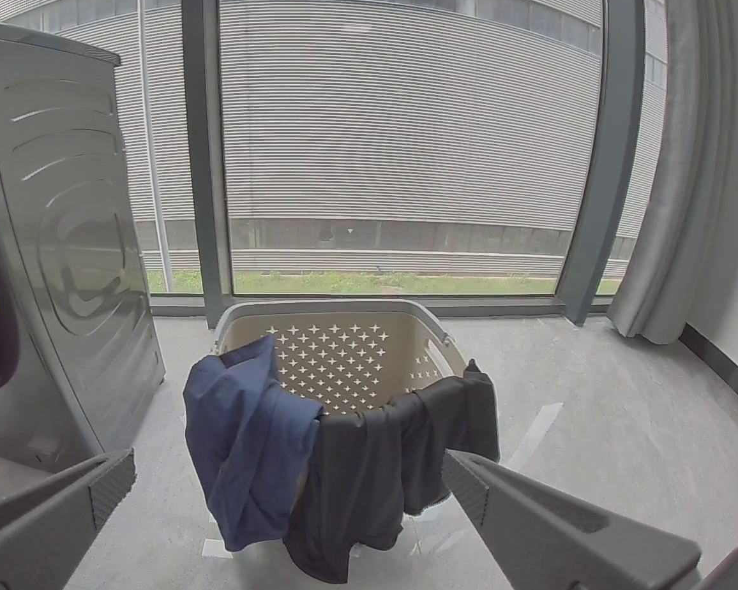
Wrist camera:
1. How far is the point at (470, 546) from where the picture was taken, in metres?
About 0.561 metres from the camera.
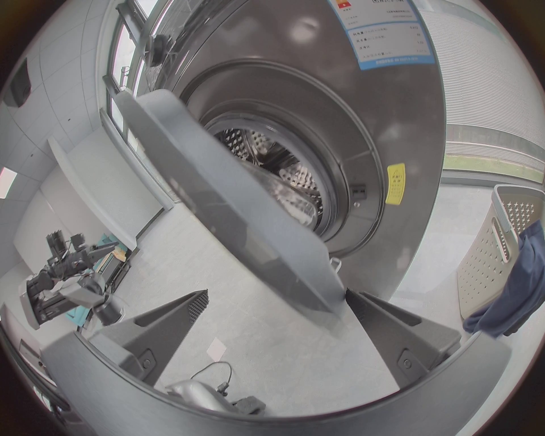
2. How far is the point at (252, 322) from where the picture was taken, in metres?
About 0.549 metres from the camera.
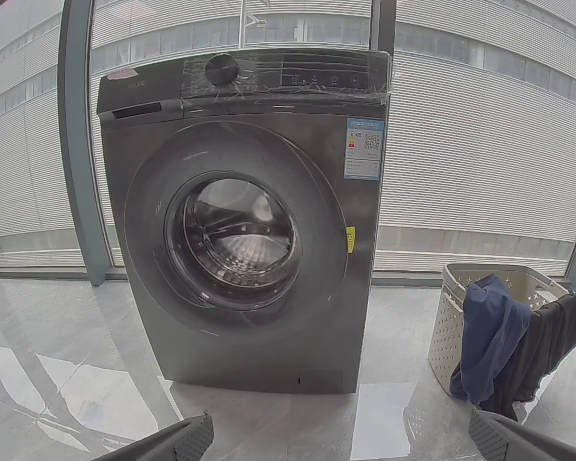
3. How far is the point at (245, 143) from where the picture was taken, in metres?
About 0.476 metres from the camera.
